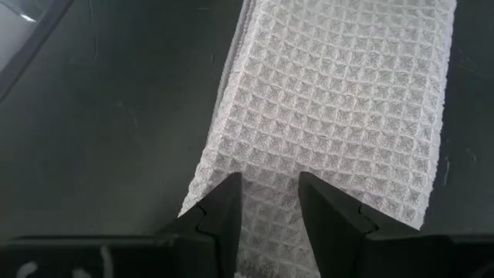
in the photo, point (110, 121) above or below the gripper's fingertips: above
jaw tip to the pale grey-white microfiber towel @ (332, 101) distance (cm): 5.1
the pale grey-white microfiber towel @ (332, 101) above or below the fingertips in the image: above
